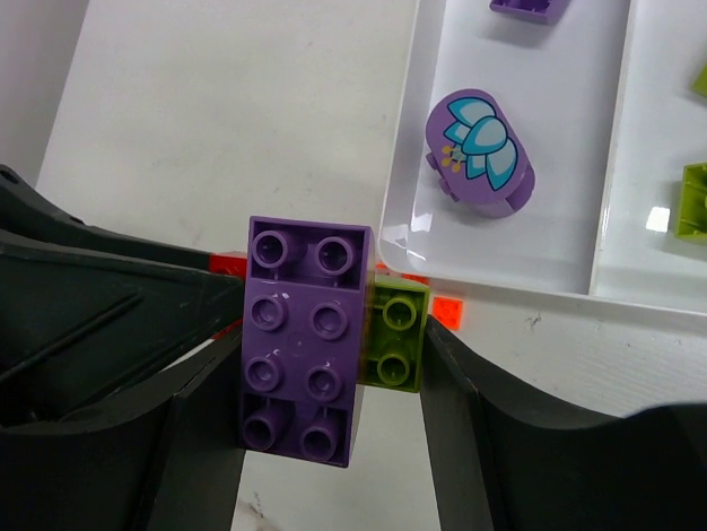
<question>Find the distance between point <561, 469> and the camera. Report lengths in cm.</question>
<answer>4.9cm</answer>
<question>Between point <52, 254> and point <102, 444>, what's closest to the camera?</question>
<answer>point <102, 444></answer>
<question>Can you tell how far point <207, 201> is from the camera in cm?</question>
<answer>35.6cm</answer>
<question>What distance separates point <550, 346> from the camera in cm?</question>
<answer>22.2cm</answer>
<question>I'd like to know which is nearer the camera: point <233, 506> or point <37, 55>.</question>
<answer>point <233, 506></answer>
